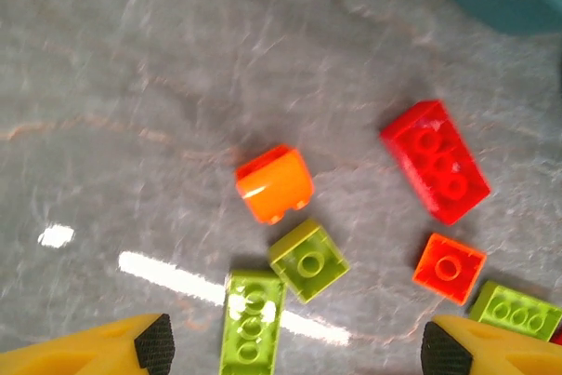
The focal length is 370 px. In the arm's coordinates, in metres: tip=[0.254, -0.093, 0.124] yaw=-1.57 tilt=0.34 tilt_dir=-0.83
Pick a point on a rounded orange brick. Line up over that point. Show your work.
Rounded orange brick: pixel (276, 184)
Where the gripper would land: (246, 213)
Error right in the image: about 0.012 m
Error up in the image: about 0.021 m
Image right, in the arm's axes = (cos(yaw), sin(yaw)) = (cos(-1.57), sin(-1.57)) = (0.001, -1.000)
Image up, in the arm's axes = (-sin(yaw), cos(yaw)) = (1.000, 0.001)
Move = error right * image right + error up * image up = 0.012 * (0.001, -1.000) + 0.021 * (1.000, 0.001) = (0.021, -0.012) m
New position = tip + move = (0.254, -0.093) + (0.021, -0.012) = (0.275, -0.105) m
Length of the move = sqrt(0.021^2 + (-0.012)^2) = 0.024 m
Lined up already (within 0.02 m)? 0.024 >= 0.02, so no
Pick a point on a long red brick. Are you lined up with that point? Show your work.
Long red brick: pixel (437, 161)
Where the gripper would land: (246, 213)
Error right in the image: about 0.104 m
Error up in the image: about 0.027 m
Image right, in the arm's axes = (cos(yaw), sin(yaw)) = (cos(-1.57), sin(-1.57)) = (0.001, -1.000)
Image up, in the arm's axes = (-sin(yaw), cos(yaw)) = (1.000, 0.001)
Move = error right * image right + error up * image up = 0.104 * (0.001, -1.000) + 0.027 * (1.000, 0.001) = (0.027, -0.104) m
New position = tip + move = (0.254, -0.093) + (0.027, -0.104) = (0.281, -0.197) m
Length of the move = sqrt(0.027^2 + (-0.104)^2) = 0.107 m
Lined up (within 0.02 m)? 0.107 >= 0.02, so no
